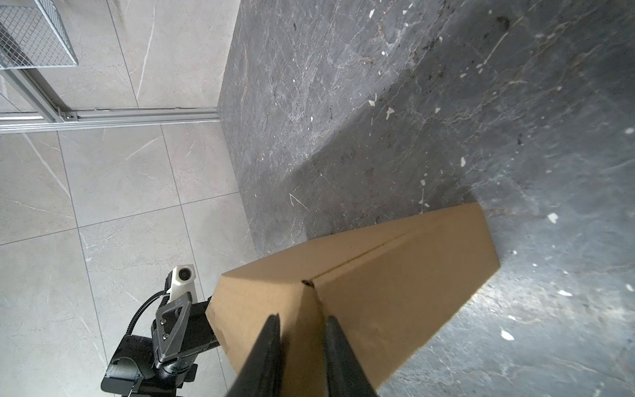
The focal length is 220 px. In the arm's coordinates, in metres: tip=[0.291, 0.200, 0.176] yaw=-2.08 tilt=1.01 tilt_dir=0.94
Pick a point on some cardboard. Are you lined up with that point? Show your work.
Cardboard: at (391, 276)
Spot straight below the gripper: (313, 319)
Offset right in the image: about 0.003 m
Offset up in the image: about 0.003 m
Image right, in the arm's axes = (cos(yaw), sin(yaw)) = (cos(-2.08), sin(-2.08)) = (-0.487, -0.873)
Image up, in the arm's axes = (-sin(yaw), cos(yaw)) = (0.873, -0.487)
Move = offset right * image right + offset up * image up = 0.003 * (-0.487, -0.873) + 0.003 * (0.873, -0.487) = (0.001, -0.004) m
Goal = tip + move = (0.291, 0.200) + (0.001, -0.004) = (0.292, 0.196) m
Distance to move = sqrt(0.001^2 + (-0.004)^2) = 0.004 m
Lined up (within 0.02 m)? 0.004 < 0.02, so yes
